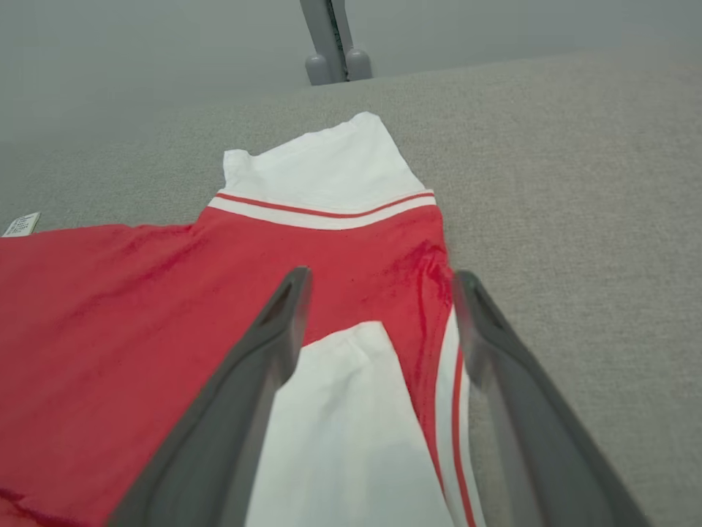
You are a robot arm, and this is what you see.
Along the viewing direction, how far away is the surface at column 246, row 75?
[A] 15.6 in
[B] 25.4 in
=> [B]
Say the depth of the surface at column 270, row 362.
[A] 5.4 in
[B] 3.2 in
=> [B]
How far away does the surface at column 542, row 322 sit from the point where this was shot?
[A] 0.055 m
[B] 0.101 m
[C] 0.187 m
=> [C]
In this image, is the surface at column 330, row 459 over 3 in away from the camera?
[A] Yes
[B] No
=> [A]
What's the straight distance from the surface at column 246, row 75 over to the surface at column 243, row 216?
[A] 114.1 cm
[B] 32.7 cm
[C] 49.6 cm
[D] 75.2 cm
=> [C]
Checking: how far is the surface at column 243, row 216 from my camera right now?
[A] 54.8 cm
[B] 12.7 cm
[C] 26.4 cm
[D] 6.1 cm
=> [C]
